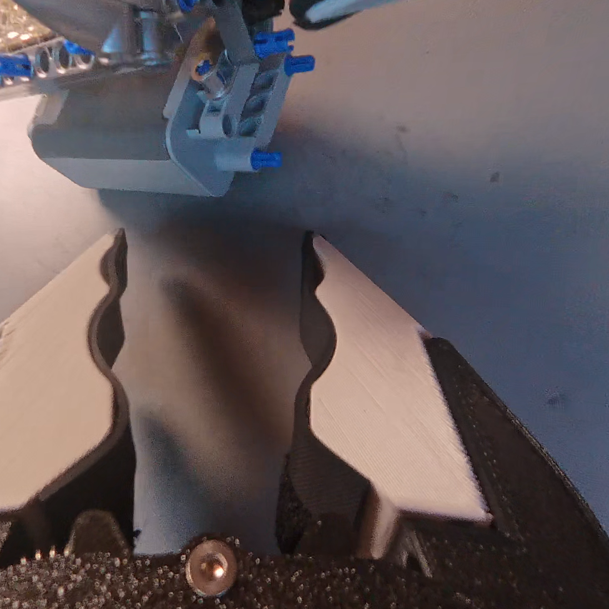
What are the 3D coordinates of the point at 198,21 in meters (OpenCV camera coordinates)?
(-0.025, -0.066, 0.097)

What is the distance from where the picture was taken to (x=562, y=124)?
0.167m

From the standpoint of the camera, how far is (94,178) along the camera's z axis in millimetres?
137

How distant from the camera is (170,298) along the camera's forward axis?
154mm

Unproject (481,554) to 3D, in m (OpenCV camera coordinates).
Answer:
(0.021, 0.032, 0.065)

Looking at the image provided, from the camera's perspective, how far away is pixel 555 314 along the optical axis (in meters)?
0.154

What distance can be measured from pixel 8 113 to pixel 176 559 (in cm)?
19.7

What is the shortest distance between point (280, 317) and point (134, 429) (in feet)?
0.204

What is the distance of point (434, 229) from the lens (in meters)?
0.160

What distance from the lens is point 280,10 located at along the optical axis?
10.5cm

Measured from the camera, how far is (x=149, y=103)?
11.6 centimetres

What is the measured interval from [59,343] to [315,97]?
13.3cm

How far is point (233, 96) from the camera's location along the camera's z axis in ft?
0.374

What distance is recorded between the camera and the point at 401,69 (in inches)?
6.76

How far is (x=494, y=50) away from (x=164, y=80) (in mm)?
123

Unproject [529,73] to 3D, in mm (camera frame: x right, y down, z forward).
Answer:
(75, -82, 171)
